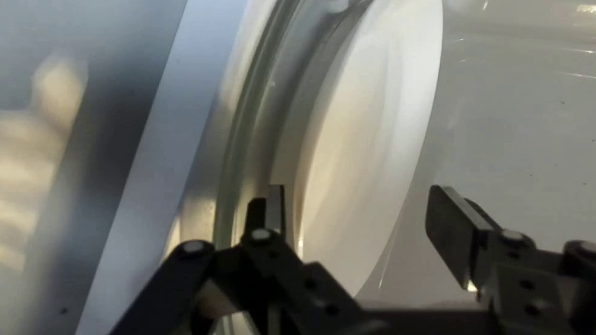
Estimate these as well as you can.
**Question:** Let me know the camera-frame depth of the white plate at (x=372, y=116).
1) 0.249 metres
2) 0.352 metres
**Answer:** 1

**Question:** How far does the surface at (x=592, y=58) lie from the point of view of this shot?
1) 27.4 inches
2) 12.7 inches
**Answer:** 2

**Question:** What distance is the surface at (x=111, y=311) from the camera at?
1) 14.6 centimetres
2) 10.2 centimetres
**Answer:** 1

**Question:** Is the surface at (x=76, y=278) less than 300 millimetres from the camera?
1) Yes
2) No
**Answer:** 1

